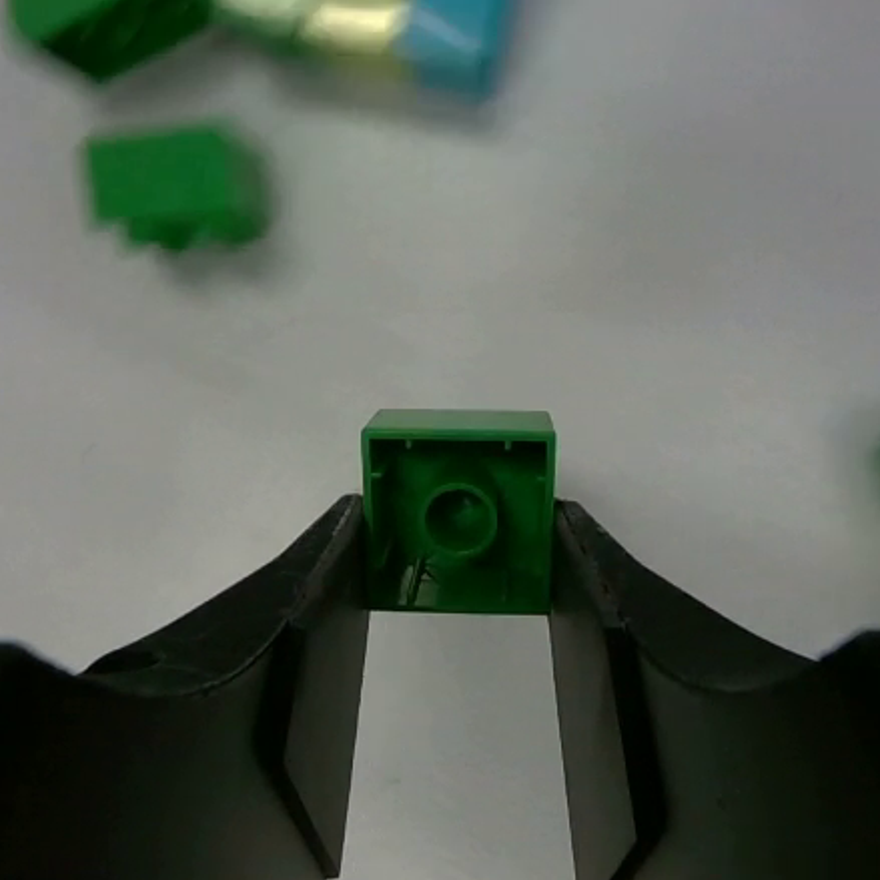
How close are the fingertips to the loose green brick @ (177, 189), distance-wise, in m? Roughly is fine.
0.09 m

